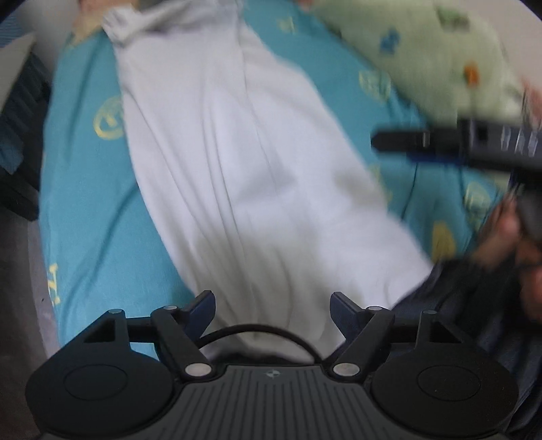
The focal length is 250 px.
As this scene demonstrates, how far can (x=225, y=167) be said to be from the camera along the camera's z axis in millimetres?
228

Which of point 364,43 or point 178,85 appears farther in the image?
point 364,43

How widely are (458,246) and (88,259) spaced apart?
0.444 m

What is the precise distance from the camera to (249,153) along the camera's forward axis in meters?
0.233

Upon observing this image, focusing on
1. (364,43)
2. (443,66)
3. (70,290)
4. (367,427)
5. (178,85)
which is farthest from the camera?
(364,43)

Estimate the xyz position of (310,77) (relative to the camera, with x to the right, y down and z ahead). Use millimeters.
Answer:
(52, -221, 301)

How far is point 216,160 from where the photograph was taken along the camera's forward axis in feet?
0.743

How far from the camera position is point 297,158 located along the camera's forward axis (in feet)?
0.798

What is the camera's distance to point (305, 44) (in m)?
0.332

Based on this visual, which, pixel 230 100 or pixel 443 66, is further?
pixel 443 66

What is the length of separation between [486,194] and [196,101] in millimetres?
483

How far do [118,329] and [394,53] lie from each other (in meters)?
0.507

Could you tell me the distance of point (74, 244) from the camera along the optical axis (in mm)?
200

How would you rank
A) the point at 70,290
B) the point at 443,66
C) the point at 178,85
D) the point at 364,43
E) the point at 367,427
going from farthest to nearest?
1. the point at 364,43
2. the point at 443,66
3. the point at 178,85
4. the point at 70,290
5. the point at 367,427

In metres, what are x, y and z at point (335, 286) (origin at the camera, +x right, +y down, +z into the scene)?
(0.058, 0.047, 0.225)

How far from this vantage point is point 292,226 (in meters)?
0.233

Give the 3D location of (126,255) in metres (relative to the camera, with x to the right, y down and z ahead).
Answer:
(-0.134, 0.018, 0.204)

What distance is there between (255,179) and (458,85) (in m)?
0.388

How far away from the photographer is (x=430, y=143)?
11.5 cm

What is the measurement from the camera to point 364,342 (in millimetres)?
72

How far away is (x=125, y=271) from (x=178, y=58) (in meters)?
0.261

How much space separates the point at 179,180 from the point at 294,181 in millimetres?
110
